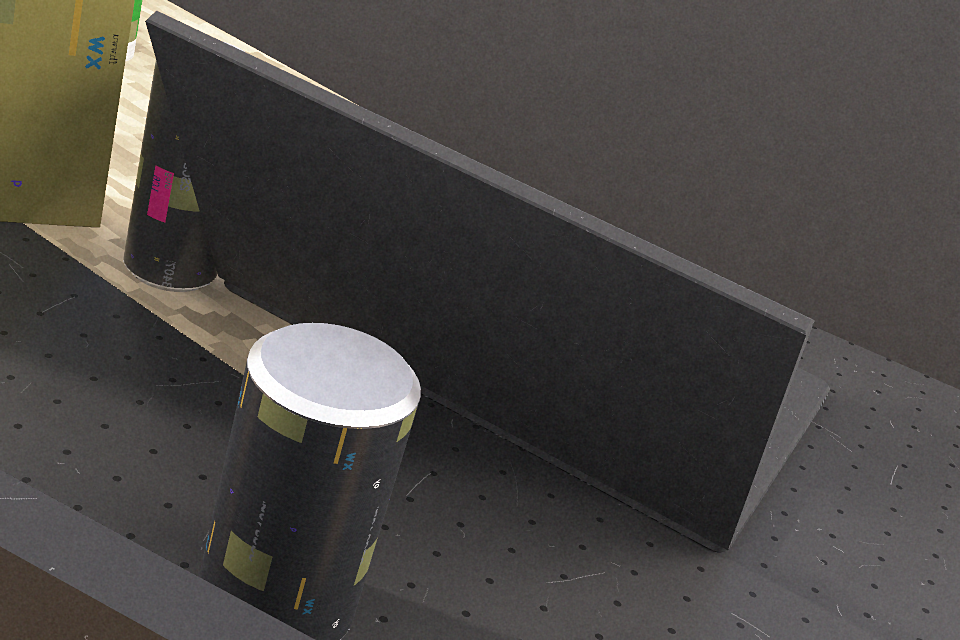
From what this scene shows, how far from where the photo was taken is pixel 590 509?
678 millimetres

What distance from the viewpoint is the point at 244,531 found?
504 mm

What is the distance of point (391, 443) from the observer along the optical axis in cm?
49.1

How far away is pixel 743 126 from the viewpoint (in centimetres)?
125.4

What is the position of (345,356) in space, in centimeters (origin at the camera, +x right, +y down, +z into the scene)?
(-5.1, 1.4, 50.6)

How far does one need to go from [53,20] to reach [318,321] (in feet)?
0.697

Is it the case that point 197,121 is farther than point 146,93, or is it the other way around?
point 146,93

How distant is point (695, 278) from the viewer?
518 mm

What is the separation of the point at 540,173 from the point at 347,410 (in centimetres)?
90.1

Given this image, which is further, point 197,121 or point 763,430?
point 197,121

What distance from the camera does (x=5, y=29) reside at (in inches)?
27.70

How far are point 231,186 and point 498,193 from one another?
183 millimetres

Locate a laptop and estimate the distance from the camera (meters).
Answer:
(493,292), 0.607 meters

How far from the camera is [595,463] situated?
26.65 inches

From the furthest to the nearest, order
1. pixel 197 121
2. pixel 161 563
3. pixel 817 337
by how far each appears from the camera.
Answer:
1. pixel 817 337
2. pixel 197 121
3. pixel 161 563

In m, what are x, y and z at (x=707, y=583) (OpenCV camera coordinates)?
(0.111, 0.128, 0.652)

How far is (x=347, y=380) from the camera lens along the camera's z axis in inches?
19.37

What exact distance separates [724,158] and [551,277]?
742mm
